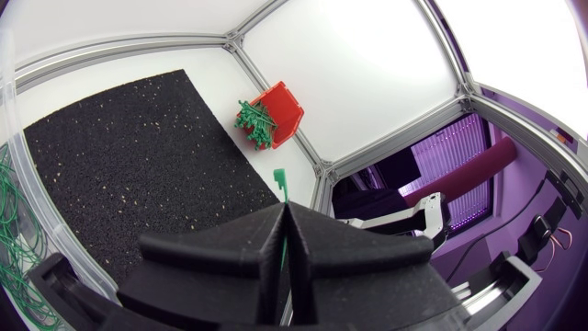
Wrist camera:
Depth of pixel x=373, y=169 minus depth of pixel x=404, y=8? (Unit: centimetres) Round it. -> 140
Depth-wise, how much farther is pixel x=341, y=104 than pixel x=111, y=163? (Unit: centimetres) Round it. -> 56
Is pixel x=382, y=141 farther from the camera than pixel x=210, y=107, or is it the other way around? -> pixel x=382, y=141
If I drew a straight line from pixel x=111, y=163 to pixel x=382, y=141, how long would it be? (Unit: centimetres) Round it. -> 87
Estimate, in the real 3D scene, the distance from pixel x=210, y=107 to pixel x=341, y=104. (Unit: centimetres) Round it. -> 51
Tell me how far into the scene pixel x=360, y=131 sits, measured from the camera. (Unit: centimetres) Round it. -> 83
